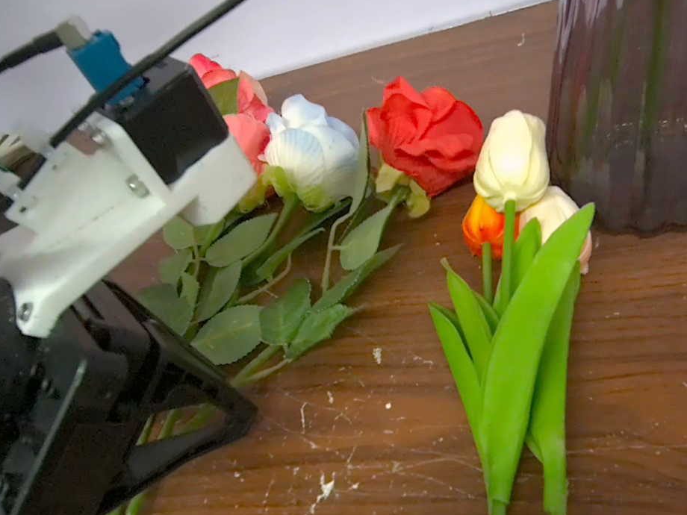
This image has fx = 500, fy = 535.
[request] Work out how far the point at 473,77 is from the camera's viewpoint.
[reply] The point at 473,77 sits about 43.6 cm away.
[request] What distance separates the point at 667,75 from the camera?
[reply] It's roughly 20.3 cm from the lens.
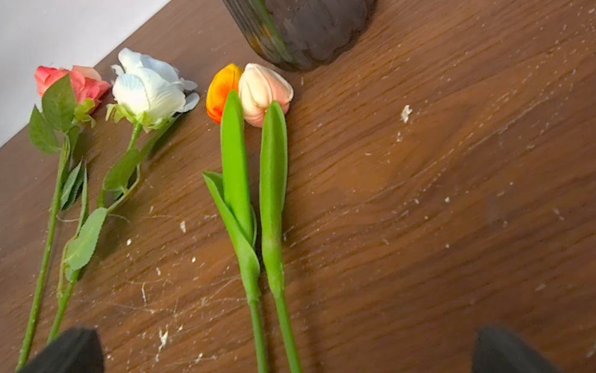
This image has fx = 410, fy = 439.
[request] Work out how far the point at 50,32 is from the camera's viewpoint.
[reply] The point at 50,32 sits about 53.6 cm away.
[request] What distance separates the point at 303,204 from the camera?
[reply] It's roughly 24.4 cm from the lens.
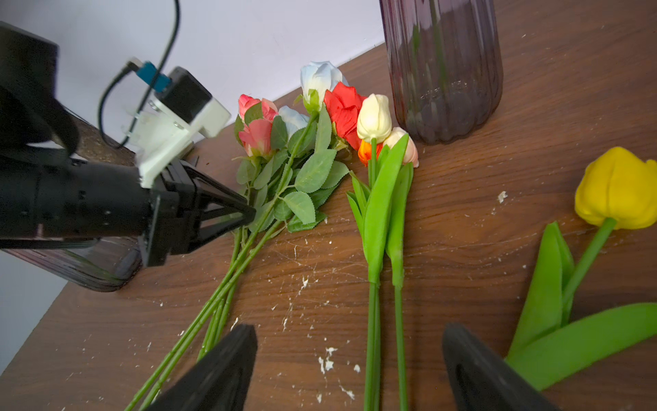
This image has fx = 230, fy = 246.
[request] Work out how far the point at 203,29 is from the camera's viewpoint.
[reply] The point at 203,29 sits about 47.1 cm away.
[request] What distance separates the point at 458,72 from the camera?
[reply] It's roughly 18.9 cm from the lens.
